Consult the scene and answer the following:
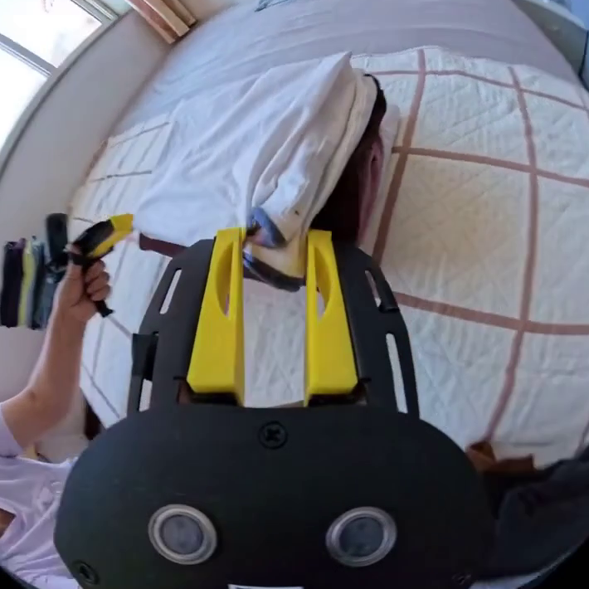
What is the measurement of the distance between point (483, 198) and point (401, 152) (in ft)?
0.427

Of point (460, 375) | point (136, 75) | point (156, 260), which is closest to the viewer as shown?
point (460, 375)

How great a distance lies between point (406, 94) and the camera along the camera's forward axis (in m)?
0.259

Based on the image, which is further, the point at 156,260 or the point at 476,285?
the point at 156,260

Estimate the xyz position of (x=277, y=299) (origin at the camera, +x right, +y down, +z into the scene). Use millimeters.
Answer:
(-24, 6, 324)

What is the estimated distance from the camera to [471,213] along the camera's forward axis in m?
0.232

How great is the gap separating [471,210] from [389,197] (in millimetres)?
111

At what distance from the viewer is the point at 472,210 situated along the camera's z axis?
231mm

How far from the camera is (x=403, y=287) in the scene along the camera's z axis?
0.262 metres

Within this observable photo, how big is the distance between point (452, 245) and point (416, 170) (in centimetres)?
11.3

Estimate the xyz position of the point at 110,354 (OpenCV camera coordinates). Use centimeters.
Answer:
(-47.3, 17.4, 48.4)

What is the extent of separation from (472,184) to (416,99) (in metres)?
0.174

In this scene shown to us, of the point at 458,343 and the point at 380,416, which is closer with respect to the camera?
the point at 380,416

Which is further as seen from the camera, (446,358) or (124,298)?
(124,298)

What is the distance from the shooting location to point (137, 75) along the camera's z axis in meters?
0.786

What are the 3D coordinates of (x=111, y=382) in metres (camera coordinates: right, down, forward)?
(-0.474, 0.252, 0.477)

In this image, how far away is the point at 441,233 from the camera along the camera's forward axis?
0.246 metres

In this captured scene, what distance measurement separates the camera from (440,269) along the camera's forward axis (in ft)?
0.806

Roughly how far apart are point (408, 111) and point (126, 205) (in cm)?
76.6

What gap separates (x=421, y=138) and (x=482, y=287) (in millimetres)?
219

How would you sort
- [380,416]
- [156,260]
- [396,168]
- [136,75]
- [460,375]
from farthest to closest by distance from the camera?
[136,75] → [156,260] → [396,168] → [460,375] → [380,416]

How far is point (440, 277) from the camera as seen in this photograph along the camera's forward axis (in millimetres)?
245

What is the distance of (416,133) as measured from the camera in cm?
26.0
